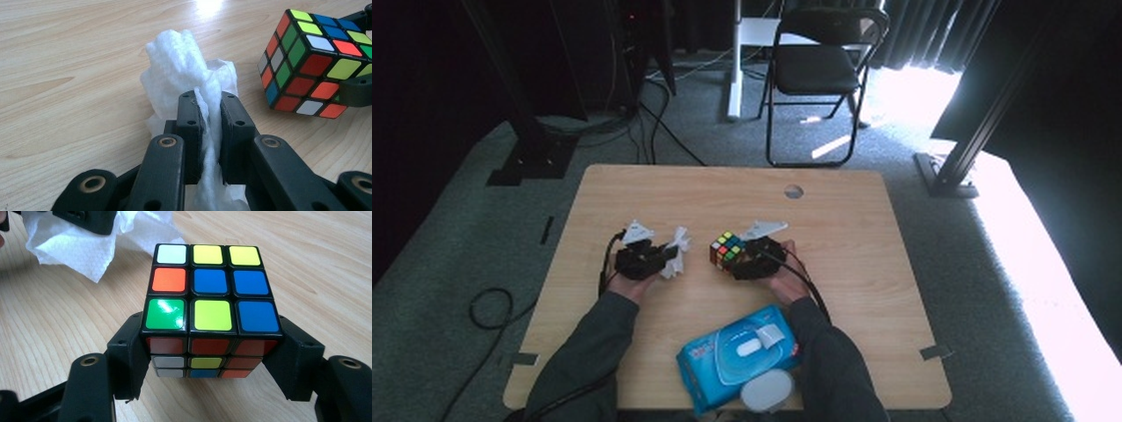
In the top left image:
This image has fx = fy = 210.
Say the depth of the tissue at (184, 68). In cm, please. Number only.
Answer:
10.9
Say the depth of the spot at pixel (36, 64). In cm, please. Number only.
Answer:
18.5
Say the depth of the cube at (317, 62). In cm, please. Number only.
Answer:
12.8
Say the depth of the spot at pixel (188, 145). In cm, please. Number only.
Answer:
7.7
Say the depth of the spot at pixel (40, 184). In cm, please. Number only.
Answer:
12.9
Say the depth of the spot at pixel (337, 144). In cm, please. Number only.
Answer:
18.4
